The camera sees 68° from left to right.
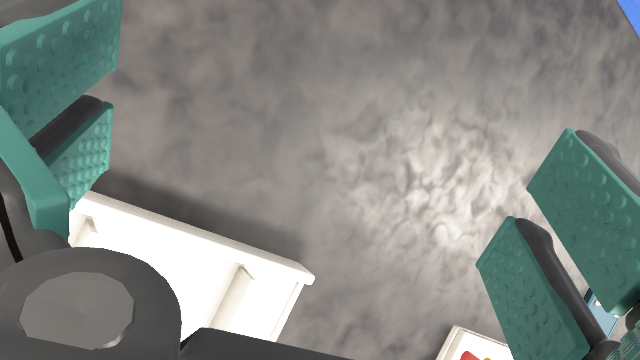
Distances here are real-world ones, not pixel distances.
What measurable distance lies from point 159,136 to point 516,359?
0.37 metres

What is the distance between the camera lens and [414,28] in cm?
54.1

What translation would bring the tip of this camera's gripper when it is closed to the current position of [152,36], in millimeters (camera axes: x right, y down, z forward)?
(-143, -111, 272)

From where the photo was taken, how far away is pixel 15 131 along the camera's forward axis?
55 millimetres

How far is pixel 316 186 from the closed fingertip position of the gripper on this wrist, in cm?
39.9

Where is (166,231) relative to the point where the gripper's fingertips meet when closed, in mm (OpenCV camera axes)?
(-134, 53, 281)

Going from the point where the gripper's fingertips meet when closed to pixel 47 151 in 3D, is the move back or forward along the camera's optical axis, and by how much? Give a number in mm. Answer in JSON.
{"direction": "back", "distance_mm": 29}

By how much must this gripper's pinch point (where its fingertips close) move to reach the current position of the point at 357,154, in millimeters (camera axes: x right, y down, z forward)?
(41, -20, 417)

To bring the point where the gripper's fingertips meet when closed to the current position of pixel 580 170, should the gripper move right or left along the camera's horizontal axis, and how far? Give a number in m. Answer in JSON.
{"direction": "right", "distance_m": 0.060}

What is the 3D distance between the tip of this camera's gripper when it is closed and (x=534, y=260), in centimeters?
6.1

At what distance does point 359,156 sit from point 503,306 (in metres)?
0.42

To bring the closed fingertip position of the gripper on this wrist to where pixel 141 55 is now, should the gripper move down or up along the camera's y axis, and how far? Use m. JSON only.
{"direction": "up", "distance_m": 0.095}

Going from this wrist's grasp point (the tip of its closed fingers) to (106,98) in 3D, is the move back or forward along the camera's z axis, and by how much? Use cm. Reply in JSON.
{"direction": "forward", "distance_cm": 26.6}

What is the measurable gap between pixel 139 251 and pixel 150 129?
0.353 feet

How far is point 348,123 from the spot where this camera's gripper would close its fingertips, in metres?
0.40

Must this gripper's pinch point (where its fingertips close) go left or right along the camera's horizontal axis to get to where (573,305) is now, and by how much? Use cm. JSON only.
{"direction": "right", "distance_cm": 5.7}

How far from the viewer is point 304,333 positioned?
574 mm

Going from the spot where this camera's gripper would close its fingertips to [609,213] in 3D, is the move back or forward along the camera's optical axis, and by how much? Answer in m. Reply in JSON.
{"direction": "back", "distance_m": 0.028}

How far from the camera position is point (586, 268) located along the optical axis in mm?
103

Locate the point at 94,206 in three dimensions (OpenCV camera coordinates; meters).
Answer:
(-0.176, 0.021, 0.374)
